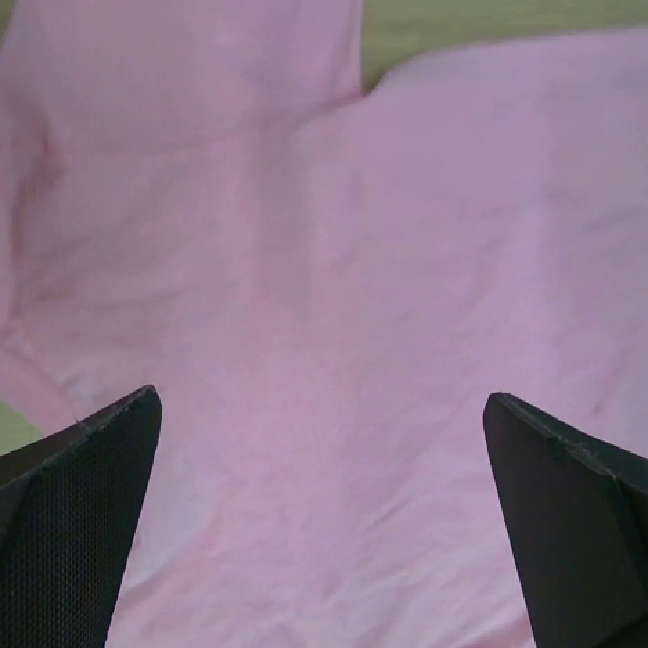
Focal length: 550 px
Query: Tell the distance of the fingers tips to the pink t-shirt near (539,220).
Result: 28.3 centimeters
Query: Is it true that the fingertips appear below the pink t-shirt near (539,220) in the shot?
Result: yes
